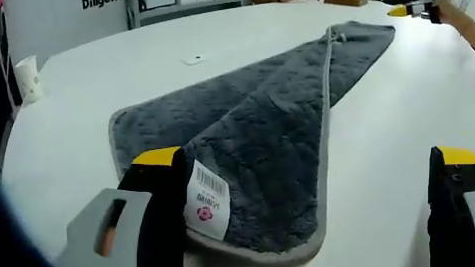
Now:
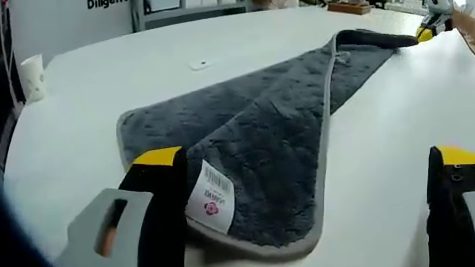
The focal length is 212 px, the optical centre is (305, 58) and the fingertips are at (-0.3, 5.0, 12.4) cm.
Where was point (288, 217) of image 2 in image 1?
[290, 220]
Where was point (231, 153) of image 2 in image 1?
[227, 151]
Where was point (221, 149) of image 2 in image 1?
[215, 147]
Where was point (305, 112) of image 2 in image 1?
[304, 105]
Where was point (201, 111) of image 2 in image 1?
[196, 107]
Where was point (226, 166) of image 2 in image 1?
[221, 165]
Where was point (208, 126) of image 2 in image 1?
[202, 122]
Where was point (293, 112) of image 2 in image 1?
[292, 106]
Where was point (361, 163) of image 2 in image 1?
[364, 158]
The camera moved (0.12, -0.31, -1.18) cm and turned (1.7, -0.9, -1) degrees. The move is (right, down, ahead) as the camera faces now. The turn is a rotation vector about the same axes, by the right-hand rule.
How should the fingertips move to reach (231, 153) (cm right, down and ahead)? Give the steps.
Match in image 1: (227, 151)
Lens distortion: too large to triangulate
Estimated depth ≈ 16.9 cm
Right of the camera ≈ -6.6 cm
Down from the camera ≈ 8.6 cm
Offset = (right, down, depth) - fingertips = (-6.6, 8.6, 16.9) - (-0.3, 5.0, 12.4) = (-6.3, 3.6, 4.5) cm
Between the fingers? no
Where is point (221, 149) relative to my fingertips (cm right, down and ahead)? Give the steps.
Match in image 1: (215, 147)
Lens distortion: too large to triangulate
Estimated depth ≈ 16.8 cm
Right of the camera ≈ -7.5 cm
Down from the camera ≈ 8.2 cm
Offset = (right, down, depth) - fingertips = (-7.5, 8.2, 16.8) - (-0.3, 5.0, 12.4) = (-7.2, 3.2, 4.4) cm
Between the fingers? no
